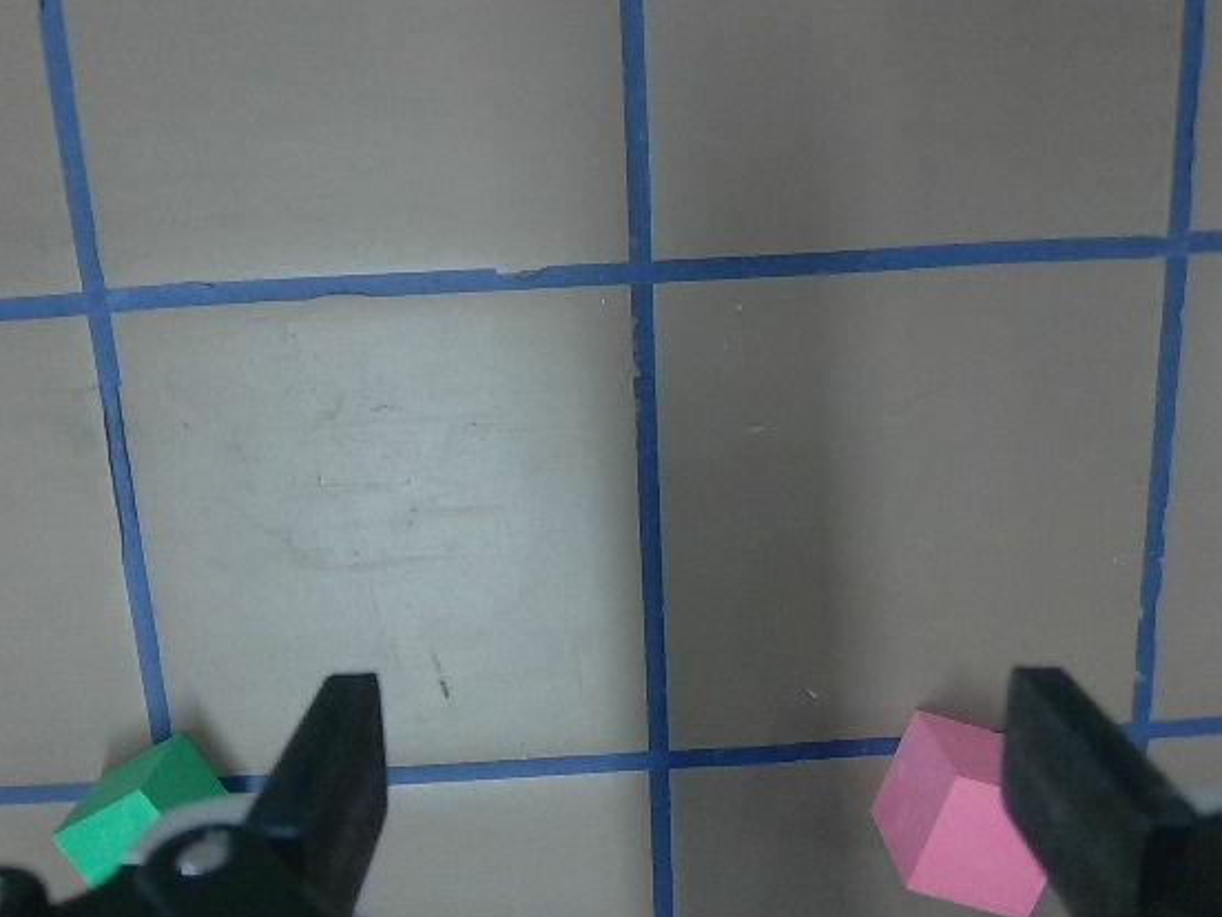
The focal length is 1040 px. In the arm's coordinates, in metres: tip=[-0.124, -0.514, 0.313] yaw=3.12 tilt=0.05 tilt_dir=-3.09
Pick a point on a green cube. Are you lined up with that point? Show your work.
Green cube: at (140, 802)
Going straight down, the gripper lands at: (626, 382)
Error right in the picture ≈ -0.217 m
Error up in the picture ≈ -0.177 m
Picture right, in the arm's axes = (cos(yaw), sin(yaw)) = (cos(3.12), sin(3.12)) = (-1.000, 0.022)
Picture up, in the arm's axes = (-sin(yaw), cos(yaw)) = (-0.022, -1.000)
Move = error right * picture right + error up * picture up = -0.217 * (-1.000, 0.022) + (-0.177) * (-0.022, -1.000) = (0.221, 0.172) m
New position = tip + move = (-0.124, -0.514) + (0.221, 0.172) = (0.097, -0.342) m
Length of the move = sqrt(0.221^2 + 0.172^2) = 0.280 m
Lined up (within 0.02 m)? 0.280 >= 0.02, so no
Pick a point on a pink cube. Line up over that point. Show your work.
Pink cube: at (959, 814)
Going straight down, the gripper lands at: (626, 382)
Error right in the picture ≈ 0.142 m
Error up in the picture ≈ -0.185 m
Picture right, in the arm's axes = (cos(yaw), sin(yaw)) = (cos(3.12), sin(3.12)) = (-1.000, 0.022)
Picture up, in the arm's axes = (-sin(yaw), cos(yaw)) = (-0.022, -1.000)
Move = error right * picture right + error up * picture up = 0.142 * (-1.000, 0.022) + (-0.185) * (-0.022, -1.000) = (-0.138, 0.188) m
New position = tip + move = (-0.124, -0.514) + (-0.138, 0.188) = (-0.262, -0.326) m
Length of the move = sqrt((-0.138)^2 + 0.188^2) = 0.233 m
Lined up before moving (within 0.02 m)? 0.233 >= 0.02, so no
